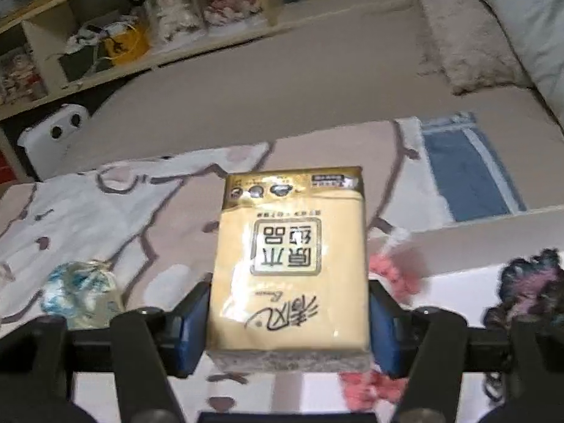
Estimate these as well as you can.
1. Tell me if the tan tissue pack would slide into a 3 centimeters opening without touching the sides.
No
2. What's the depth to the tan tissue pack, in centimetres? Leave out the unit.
13.5
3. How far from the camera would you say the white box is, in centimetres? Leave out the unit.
37.0
